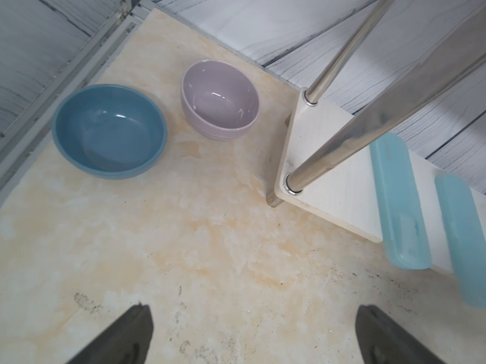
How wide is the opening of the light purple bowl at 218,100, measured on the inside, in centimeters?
10.5
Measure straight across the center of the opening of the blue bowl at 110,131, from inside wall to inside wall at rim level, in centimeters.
10.9
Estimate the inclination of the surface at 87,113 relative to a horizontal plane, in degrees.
49
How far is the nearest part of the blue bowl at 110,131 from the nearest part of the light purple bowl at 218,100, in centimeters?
2.5
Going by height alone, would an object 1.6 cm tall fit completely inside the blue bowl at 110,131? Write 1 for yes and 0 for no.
1
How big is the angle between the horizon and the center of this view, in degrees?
60
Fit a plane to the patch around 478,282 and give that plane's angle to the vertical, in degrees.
82
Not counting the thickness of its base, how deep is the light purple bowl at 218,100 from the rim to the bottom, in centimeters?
5.0
